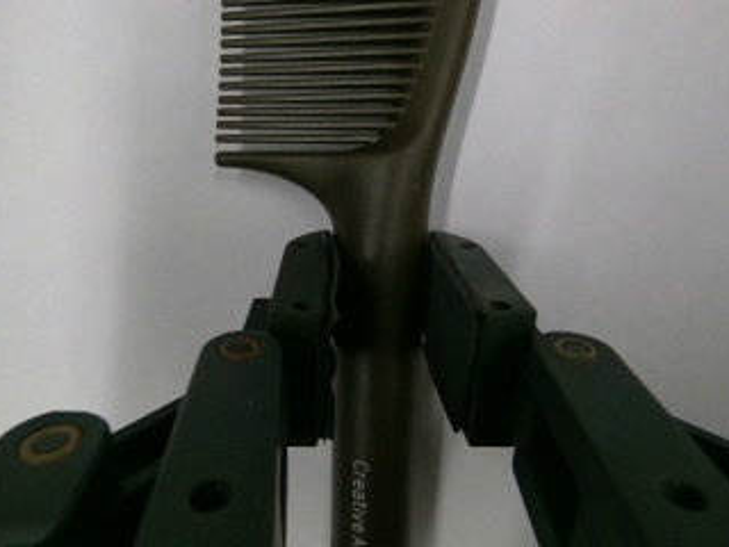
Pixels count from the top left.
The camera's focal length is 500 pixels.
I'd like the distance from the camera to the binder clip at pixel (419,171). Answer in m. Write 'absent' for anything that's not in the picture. absent
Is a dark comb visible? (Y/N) Y
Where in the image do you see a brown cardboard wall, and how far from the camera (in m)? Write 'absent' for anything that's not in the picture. absent
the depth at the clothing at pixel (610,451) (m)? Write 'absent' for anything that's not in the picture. absent
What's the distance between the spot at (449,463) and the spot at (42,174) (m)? 0.123
